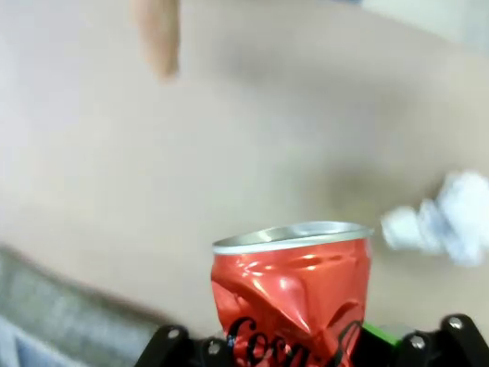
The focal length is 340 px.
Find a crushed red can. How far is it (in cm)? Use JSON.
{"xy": [289, 284], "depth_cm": 9.7}
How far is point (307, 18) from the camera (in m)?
0.192
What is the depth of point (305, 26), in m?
0.194
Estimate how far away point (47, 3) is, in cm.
20.7
